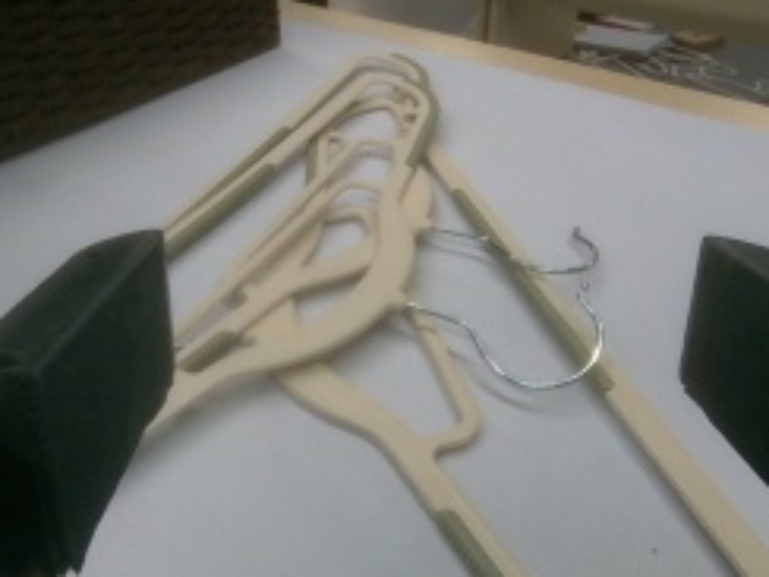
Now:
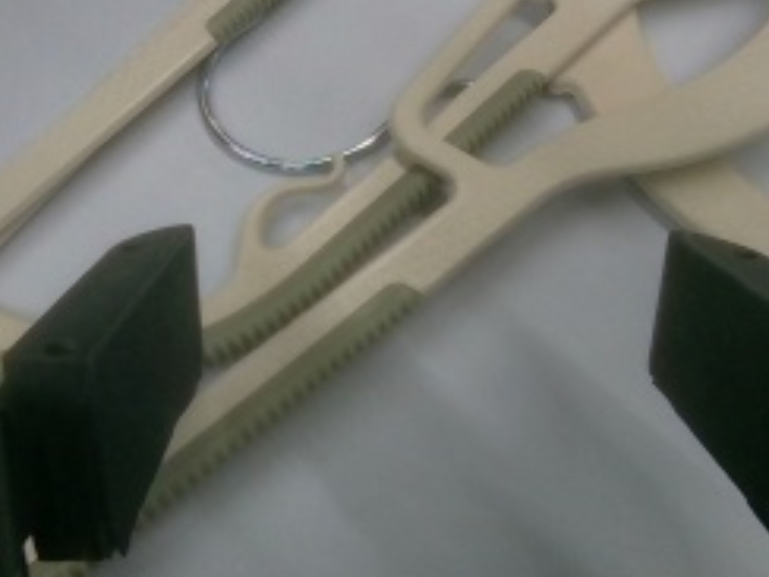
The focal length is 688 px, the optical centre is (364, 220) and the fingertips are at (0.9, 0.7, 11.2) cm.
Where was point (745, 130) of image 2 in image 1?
[326, 343]
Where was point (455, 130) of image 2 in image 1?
[179, 360]
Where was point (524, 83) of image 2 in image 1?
[222, 336]
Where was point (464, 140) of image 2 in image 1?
[184, 366]
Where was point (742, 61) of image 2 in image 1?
[331, 314]
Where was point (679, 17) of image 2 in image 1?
[317, 300]
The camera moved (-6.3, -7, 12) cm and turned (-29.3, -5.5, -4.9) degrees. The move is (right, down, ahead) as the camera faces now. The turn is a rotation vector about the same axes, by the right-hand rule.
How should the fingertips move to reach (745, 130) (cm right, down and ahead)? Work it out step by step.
Same point in image 1: (326, 343)
Lens distortion: small
Corrected for the turn = (326, 343) rotated by (29.3, 5.5, 4.9) degrees = (398, -20)
Parallax in x = 398 - 745 = -347 px
Pixels from centre = 398 - 364 = 34 px
Depth = (focal length * move right - pixels from centre * move ahead) / parallax = (688 * (-6.3) - 34 * 12) / (-347) = (-4334.4 - 408) / (-347) = -4742.4 / (-347) = 13.7 cm
Right of the camera = (x - centre x) * depth / focal length = (745 - 364) * 13.7 / 688 = 7.6 cm
Down from the camera = (y - centre y) * depth / focal length = (130 - 220) * 13.7 / 688 = -1.8 cm
From the fingertips = (right, down, depth) - fingertips = (7.6, -1.8, 13.7) - (0.9, 0.7, 11.2) = (6.7, -2.5, 2.5) cm
Between the fingers? no
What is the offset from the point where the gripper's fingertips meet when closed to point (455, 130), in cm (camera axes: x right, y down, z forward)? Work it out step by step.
Same point in image 1: (179, 360)
Lens distortion: small
Corrected for the turn = (179, 360) rotated by (29.3, 5.5, 4.9) degrees = (249, -14)
Parallax in x = 249 - 455 = -206 px
Pixels from centre = 249 - 364 = -115 px
Depth = (focal length * move right - pixels from centre * move ahead) / parallax = (688 * (-6.3) - (-115) * 12) / (-206) = (-4334.4 - (-1380)) / (-206) = -2954.4 / (-206) = 14.3 cm
Right of the camera = (x - centre x) * depth / focal length = (455 - 364) * 14.3 / 688 = 1.9 cm
Down from the camera = (y - centre y) * depth / focal length = (130 - 220) * 14.3 / 688 = -1.9 cm
From the fingertips = (right, down, depth) - fingertips = (1.9, -1.9, 14.3) - (0.9, 0.7, 11.2) = (1.0, -2.6, 3.1) cm
Between the fingers? no
